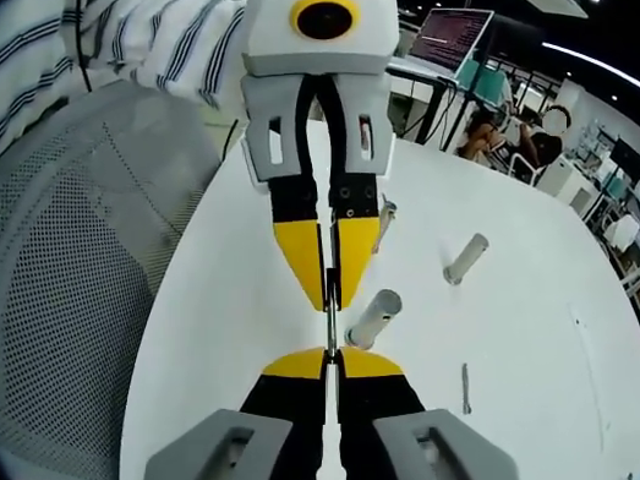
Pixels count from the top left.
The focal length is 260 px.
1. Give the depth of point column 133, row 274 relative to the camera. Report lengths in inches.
Approx. 7.7 in.
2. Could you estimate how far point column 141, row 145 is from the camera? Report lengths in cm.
Approx. 21.0 cm.
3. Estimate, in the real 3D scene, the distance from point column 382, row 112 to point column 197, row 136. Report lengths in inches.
Approx. 10.8 in.
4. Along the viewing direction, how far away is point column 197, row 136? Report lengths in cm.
Approx. 30.0 cm.
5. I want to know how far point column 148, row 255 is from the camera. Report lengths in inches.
Approx. 8.6 in.
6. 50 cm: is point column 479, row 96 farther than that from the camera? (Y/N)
Y.
